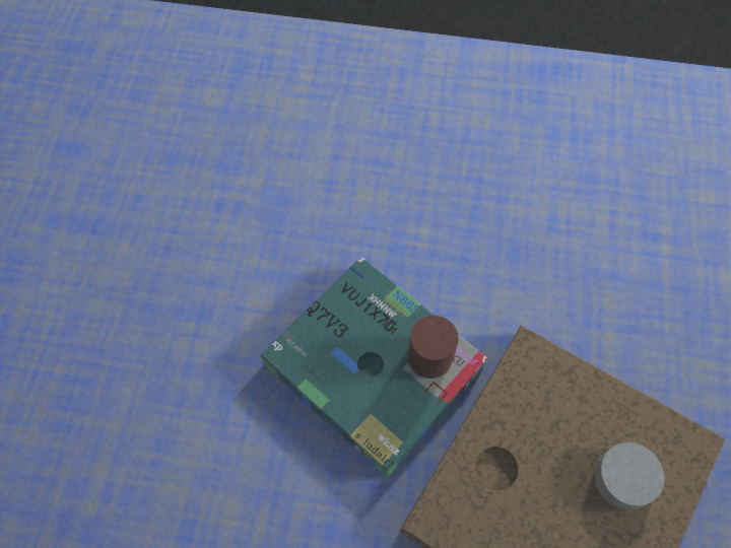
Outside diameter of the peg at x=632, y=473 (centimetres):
2.1 cm
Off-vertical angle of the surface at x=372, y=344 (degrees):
90 degrees
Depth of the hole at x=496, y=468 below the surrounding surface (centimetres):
0.4 cm
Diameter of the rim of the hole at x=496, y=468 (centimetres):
1.5 cm
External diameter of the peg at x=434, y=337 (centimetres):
1.6 cm
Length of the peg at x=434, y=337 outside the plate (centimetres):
2.0 cm
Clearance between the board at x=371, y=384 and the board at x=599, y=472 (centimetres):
0.4 cm
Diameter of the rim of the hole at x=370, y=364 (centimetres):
1.0 cm
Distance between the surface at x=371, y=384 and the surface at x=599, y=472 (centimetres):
8.3 cm
